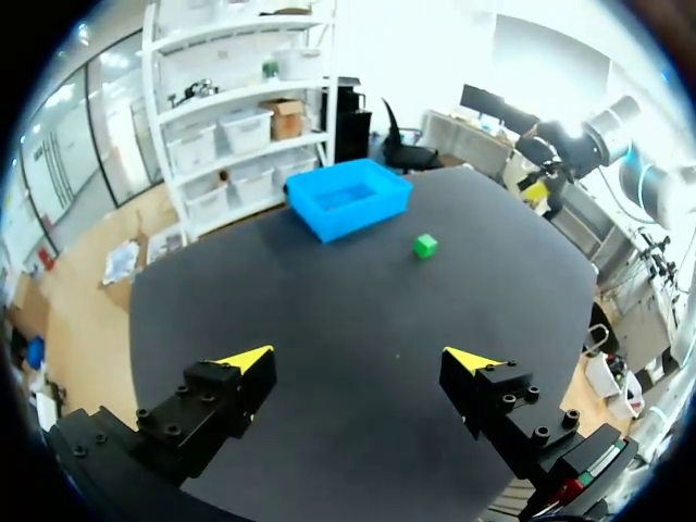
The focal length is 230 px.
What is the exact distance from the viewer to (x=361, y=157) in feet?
6.074

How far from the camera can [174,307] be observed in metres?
0.294

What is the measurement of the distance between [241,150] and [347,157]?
0.932 m

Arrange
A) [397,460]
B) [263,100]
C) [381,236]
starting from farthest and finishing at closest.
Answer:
[263,100] > [381,236] > [397,460]

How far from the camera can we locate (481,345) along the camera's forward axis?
310mm

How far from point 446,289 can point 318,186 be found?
36.4cm

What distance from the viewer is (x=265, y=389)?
0.092 meters

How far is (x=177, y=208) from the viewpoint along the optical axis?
1087mm

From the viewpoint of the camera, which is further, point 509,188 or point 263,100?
point 509,188

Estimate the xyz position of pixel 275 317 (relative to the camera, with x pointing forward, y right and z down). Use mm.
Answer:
(318, -121, 75)

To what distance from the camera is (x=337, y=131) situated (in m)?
1.572

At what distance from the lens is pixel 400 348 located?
0.997 feet

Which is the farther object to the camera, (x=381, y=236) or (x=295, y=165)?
(x=295, y=165)

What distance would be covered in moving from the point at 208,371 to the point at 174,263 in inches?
16.84

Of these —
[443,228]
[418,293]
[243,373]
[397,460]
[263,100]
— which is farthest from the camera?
[263,100]

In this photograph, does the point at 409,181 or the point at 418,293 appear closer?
the point at 418,293

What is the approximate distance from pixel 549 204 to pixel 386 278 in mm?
2154

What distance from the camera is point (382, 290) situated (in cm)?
36.8

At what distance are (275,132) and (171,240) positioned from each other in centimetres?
103.0

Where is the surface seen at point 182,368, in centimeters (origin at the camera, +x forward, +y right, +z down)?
(23.3, -25.2, 14.6)

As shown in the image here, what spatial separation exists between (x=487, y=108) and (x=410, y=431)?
3348 millimetres

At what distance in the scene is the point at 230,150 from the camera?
3.762 feet

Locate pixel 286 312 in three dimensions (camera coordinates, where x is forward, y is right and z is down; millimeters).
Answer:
(326, -106, 69)
